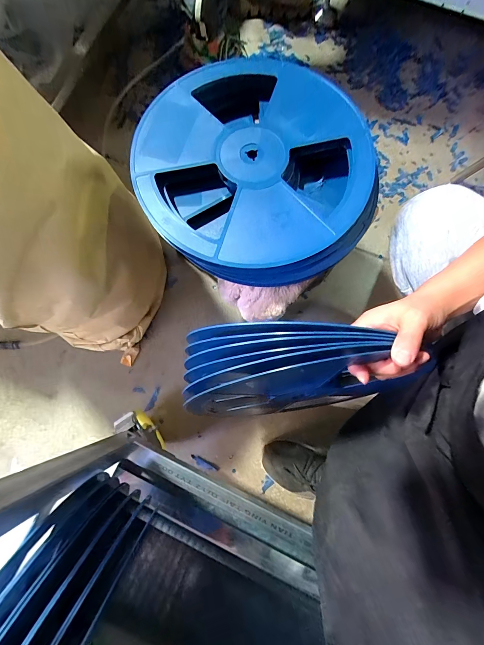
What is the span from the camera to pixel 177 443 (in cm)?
67.2

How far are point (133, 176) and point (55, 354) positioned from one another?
0.481m

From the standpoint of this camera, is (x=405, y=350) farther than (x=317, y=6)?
No

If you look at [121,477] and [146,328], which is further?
[146,328]

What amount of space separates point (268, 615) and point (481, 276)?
2.141 feet

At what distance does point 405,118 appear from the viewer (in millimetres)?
843

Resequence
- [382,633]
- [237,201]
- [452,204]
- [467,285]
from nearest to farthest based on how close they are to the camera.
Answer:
[382,633], [467,285], [237,201], [452,204]

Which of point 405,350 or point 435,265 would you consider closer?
point 405,350

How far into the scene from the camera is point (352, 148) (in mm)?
423

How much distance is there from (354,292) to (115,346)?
584 millimetres

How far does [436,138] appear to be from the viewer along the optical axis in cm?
83.6

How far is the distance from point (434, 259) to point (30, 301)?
585mm

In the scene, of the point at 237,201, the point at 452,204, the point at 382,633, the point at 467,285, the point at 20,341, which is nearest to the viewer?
the point at 382,633

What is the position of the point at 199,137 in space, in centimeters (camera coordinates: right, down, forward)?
(-5.8, -25.3, 42.2)

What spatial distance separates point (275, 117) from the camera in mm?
435

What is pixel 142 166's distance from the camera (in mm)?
413

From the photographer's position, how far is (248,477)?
0.662 meters

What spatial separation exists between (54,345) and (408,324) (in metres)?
0.712

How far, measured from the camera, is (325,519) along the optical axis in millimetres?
382

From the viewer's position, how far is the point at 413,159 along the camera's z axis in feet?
2.705

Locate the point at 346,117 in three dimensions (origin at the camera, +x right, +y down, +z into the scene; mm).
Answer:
(141, -278, 417)

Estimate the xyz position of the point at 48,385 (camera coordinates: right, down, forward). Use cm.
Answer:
(-43.4, 14.0, 68.9)

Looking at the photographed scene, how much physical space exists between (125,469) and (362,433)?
37.3cm
